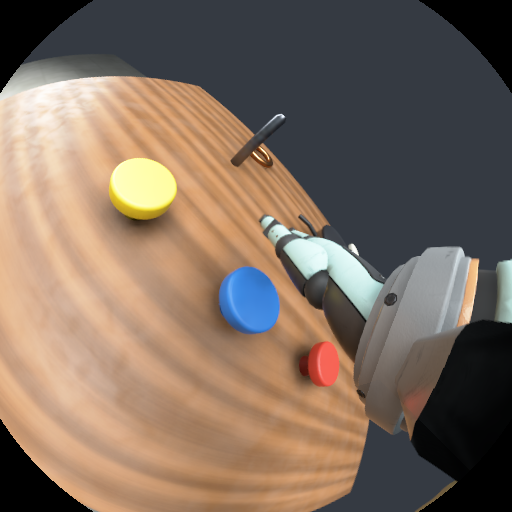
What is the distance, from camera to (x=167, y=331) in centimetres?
13.5

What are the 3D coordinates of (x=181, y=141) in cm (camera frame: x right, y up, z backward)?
(-12.7, 19.5, -25.1)

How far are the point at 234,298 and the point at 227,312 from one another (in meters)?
0.01

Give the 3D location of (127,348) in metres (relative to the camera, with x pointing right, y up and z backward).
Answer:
(-0.100, -0.072, -0.104)

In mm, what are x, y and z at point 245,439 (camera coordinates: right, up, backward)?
(-11, -191, -121)

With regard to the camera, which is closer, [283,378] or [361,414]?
[283,378]

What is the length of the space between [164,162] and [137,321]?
8.07 inches

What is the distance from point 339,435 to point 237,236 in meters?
0.42

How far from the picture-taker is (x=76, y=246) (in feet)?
0.33

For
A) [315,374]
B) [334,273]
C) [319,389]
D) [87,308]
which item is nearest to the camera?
[334,273]

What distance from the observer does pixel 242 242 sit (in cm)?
25.1

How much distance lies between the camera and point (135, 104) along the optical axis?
204mm

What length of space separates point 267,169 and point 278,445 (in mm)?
550

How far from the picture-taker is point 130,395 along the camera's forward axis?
0.283 ft

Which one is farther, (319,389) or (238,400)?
(319,389)

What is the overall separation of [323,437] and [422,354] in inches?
13.52

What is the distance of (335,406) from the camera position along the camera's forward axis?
23.3 cm

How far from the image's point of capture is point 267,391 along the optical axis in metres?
0.17

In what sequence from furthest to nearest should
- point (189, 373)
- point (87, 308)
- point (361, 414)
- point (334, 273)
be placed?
point (361, 414) > point (189, 373) > point (87, 308) > point (334, 273)

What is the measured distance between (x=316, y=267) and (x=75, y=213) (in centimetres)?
20.0

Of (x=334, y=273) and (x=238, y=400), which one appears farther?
(x=238, y=400)

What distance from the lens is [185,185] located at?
0.721 ft

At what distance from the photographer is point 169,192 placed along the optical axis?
0.477 ft
